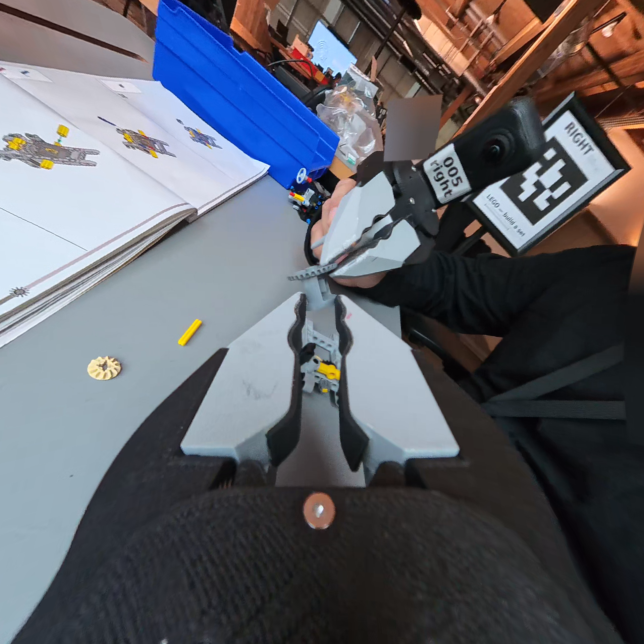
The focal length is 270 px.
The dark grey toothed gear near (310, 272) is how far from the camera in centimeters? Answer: ~14.6 centimetres
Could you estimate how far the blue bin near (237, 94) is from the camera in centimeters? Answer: ~41.4 centimetres
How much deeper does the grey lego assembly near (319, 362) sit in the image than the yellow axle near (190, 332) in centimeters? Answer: ~2.8 centimetres
